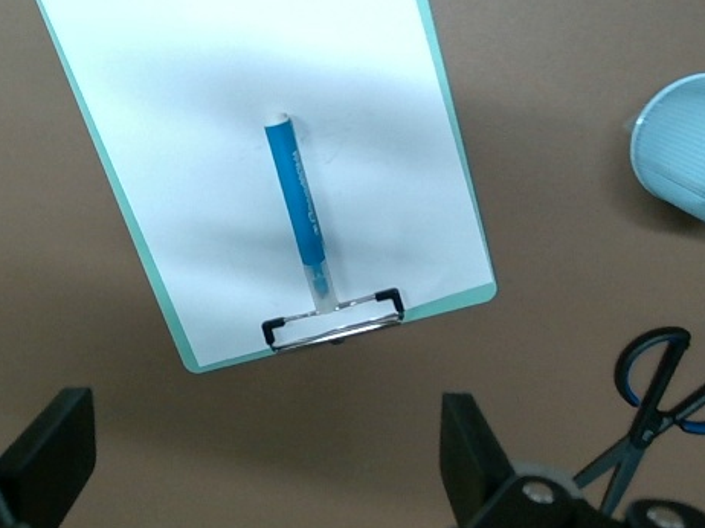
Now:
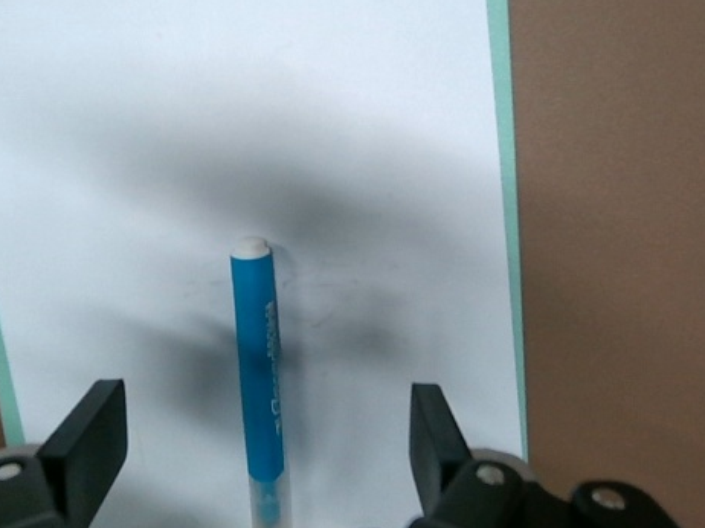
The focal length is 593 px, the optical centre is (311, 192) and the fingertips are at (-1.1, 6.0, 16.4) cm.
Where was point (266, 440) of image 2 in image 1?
[309, 239]
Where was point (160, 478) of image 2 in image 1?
[248, 282]
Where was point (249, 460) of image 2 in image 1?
[301, 253]
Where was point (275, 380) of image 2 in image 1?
[308, 200]
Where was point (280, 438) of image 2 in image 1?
[319, 237]
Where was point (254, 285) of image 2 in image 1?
[282, 141]
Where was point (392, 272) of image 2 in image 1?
[370, 119]
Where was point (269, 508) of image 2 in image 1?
[320, 282]
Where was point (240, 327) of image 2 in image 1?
[278, 169]
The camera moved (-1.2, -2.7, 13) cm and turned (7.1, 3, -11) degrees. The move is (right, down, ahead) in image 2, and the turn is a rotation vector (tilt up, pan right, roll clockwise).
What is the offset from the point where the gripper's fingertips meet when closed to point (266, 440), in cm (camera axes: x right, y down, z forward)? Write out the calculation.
In image 1: (309, 239)
Lens distortion: small
With the camera's turn undone = (309, 239) rotated by (-7.1, -3, 11) degrees = (262, 310)
Parallax in y = 310 − 440 = -130 px
Pixels from centre = 310 − 192 = 118 px
Depth = (focal length × move down − pixels from centre × move ahead) ÷ parallax = (593 × (-2.7) − 118 × 13) ÷ (-130) = (-1601.1 − 1534) ÷ (-130) = -3135.1 ÷ (-130) = 24.1 cm
Right of the camera = (x − centre x) × depth ÷ focal length = (266 − 311) × 24.1 ÷ 593 = -1.8 cm
Down from the camera = (y − centre y) × depth ÷ focal length = (440 − 192) × 24.1 ÷ 593 = 10.1 cm
From the fingertips = (right, down, depth) − fingertips = (-1.8, 10.1, 24.1) − (-1.1, 6.0, 16.4) = (-0.7, 4.1, 7.7) cm
Between the fingers? no
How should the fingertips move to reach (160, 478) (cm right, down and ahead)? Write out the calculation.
In image 1: (248, 282)
Lens distortion: small
With the camera's turn undone = (248, 282) rotated by (-7.1, -3, 11) degrees = (191, 342)
Parallax in y = 342 − 478 = -136 px
Pixels from centre = 342 − 192 = 150 px
Depth = (focal length × move down − pixels from centre × move ahead) ÷ parallax = (593 × (-2.7) − 150 × 13) ÷ (-136) = (-1601.1 − 1950) ÷ (-136) = -3551.1 ÷ (-136) = 26.1 cm
Right of the camera = (x − centre x) × depth ÷ focal length = (160 − 311) × 26.1 ÷ 593 = -6.6 cm
Down from the camera = (y − centre y) × depth ÷ focal length = (478 − 192) × 26.1 ÷ 593 = 12.6 cm
From the fingertips = (right, down, depth) − fingertips = (-6.6, 12.6, 26.1) − (-1.1, 6.0, 16.4) = (-5.5, 6.6, 9.7) cm
Between the fingers? no
